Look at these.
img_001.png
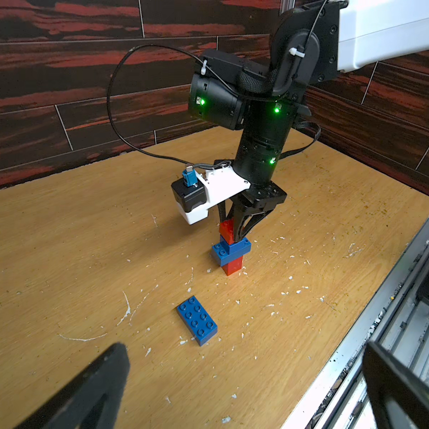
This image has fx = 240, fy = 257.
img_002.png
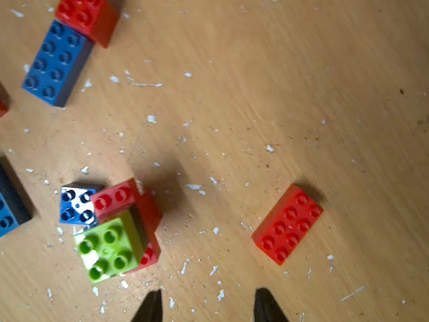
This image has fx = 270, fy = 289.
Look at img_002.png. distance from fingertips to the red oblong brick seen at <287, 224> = 0.17m.
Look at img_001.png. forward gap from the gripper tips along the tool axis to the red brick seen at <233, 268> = 0.29m.
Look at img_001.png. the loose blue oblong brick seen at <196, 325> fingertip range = 0.28m.
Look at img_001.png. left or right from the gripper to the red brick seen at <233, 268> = Left.
